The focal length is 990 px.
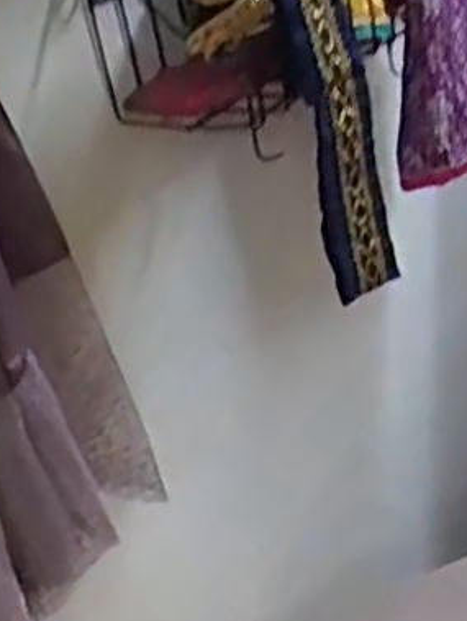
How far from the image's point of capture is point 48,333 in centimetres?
56.1

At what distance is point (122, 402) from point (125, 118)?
0.17m

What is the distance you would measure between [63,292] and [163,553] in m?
0.33

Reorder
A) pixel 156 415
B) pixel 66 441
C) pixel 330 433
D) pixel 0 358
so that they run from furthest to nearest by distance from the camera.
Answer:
pixel 330 433
pixel 156 415
pixel 66 441
pixel 0 358

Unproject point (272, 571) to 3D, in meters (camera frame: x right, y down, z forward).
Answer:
(0.033, 0.214, 0.821)

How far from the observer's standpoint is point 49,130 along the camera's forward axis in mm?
584

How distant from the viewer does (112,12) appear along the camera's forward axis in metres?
0.59

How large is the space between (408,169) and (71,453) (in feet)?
1.06

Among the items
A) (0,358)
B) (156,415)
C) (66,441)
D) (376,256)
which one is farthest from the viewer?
(156,415)

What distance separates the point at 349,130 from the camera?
57.3 cm

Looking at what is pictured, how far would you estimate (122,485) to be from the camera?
60.7 centimetres

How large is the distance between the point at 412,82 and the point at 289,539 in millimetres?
384

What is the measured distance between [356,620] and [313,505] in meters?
0.10

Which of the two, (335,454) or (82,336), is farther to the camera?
(335,454)

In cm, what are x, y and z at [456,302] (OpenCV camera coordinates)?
(24.4, -0.9, 106.7)

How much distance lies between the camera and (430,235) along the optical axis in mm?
1022

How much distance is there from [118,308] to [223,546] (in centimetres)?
23.6

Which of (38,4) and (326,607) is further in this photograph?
(326,607)

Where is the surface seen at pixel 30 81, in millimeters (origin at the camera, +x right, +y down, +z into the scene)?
(-115, -131, 572)

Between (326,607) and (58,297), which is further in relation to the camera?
(326,607)

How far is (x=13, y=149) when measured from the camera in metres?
0.52

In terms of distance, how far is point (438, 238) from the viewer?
40.39 inches

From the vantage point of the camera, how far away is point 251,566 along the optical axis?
0.82 meters
